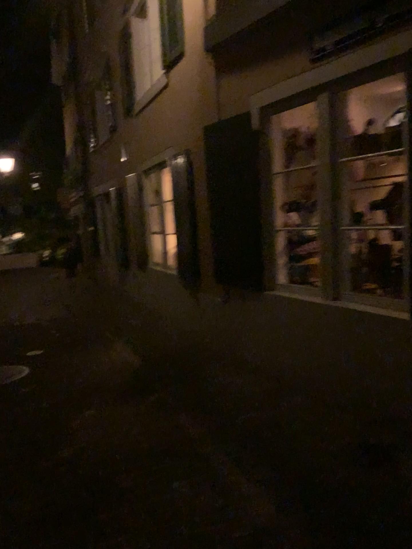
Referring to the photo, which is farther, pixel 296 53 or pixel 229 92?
pixel 229 92

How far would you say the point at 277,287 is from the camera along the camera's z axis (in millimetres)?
3963

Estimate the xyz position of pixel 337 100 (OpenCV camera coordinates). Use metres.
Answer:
(0.92, -1.18, 3.21)

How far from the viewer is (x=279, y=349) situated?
3842mm

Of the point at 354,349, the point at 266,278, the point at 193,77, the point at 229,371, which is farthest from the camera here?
the point at 193,77

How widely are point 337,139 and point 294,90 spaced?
528 millimetres

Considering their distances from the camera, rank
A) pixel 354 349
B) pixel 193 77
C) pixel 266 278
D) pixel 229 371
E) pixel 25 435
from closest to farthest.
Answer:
pixel 354 349
pixel 25 435
pixel 266 278
pixel 229 371
pixel 193 77

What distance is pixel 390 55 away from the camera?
271 cm

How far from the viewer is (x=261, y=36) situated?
3.62 meters

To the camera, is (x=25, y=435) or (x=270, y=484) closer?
(x=270, y=484)

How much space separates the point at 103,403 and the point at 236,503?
1808 millimetres

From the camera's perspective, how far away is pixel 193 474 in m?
2.70

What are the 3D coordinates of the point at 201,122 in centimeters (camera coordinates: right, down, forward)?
(-3, -146, 458)

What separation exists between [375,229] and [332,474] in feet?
5.03

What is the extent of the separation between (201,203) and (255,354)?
162 cm

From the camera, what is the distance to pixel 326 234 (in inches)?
131

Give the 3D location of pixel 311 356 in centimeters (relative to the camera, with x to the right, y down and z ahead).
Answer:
(82, 67, 353)

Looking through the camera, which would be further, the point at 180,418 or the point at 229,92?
the point at 229,92

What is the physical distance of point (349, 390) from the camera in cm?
322

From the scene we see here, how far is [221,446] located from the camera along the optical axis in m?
2.98

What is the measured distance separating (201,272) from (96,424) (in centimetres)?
199

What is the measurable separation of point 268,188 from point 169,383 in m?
1.95

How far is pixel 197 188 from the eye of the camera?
4.77 meters
